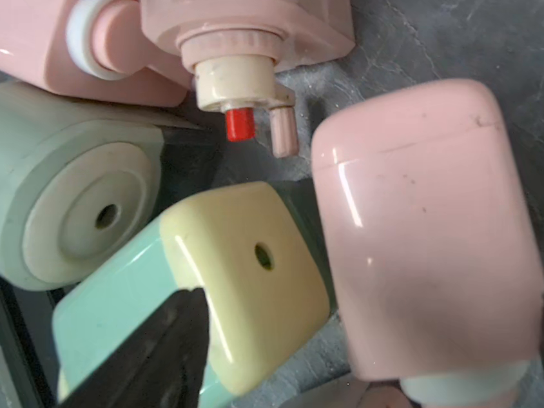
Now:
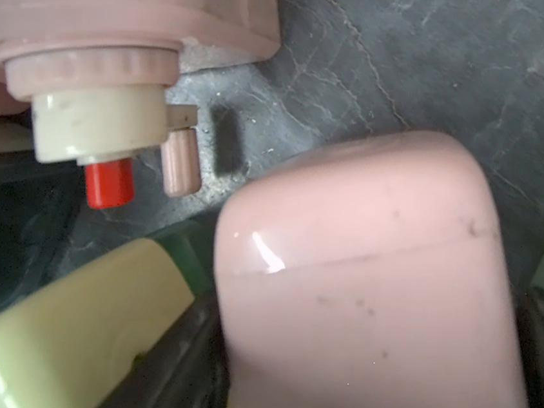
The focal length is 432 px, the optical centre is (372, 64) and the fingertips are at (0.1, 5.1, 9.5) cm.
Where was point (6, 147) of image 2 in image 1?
[170, 124]
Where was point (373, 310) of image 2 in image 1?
[414, 180]
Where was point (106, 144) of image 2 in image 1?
[238, 93]
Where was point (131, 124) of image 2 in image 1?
[253, 81]
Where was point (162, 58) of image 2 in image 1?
[271, 39]
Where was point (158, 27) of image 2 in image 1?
[268, 14]
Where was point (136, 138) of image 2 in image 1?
[257, 90]
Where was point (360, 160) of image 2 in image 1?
[402, 91]
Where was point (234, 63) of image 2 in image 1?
[321, 60]
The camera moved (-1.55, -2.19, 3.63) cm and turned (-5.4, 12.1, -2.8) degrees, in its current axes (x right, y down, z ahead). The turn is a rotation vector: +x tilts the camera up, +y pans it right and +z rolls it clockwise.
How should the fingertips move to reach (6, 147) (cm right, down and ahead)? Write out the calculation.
Match in image 1: (170, 124)
Lens distortion: small
With the camera's turn undone = (170, 124) rotated by (5.4, -12.1, 2.8) degrees = (45, 75)
Disparity in y = 75 - 147 = -72 px
Pixels from centre = 75 - 64 = 11 px
Depth = (focal length * move down - pixels from centre * move ahead) / disparity = (432 * (-2.19) - 11 * 3.63) / (-72) = (-946.08 - 39.93) / (-72) = -986.01 / (-72) = 13.7 cm
Right of the camera = (x - centre x) * depth / focal length = (6 - 372) * 13.7 / 432 = -11.6 cm
Down from the camera = (y - centre y) * depth / focal length = (147 - 64) * 13.7 / 432 = 2.6 cm
Offset = (right, down, depth) - fingertips = (-11.6, 2.6, 13.7) - (0.1, 5.1, 9.5) = (-11.7, -2.5, 4.2) cm
Is that point where the fingertips would close? no
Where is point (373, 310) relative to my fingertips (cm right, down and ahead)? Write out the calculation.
Match in image 1: (414, 180)
Lens distortion: small
With the camera's turn undone = (414, 180) rotated by (5.4, -12.1, 2.8) degrees = (318, 137)
Disparity in y = 137 - 310 = -173 px
Pixels from centre = 137 - 64 = 73 px
Depth = (focal length * move down - pixels from centre * move ahead) / disparity = (432 * (-2.19) - 73 * 3.63) / (-173) = (-946.08 - 264.99) / (-173) = -1211.07 / (-173) = 7.0 cm
Right of the camera: about 0.0 cm
Down from the camera: about 3.7 cm
Offset = (right, down, depth) - fingertips = (0.0, 3.7, 7.0) - (0.1, 5.1, 9.5) = (-0.1, -1.4, -2.5) cm
Is that point where the fingertips would close? no
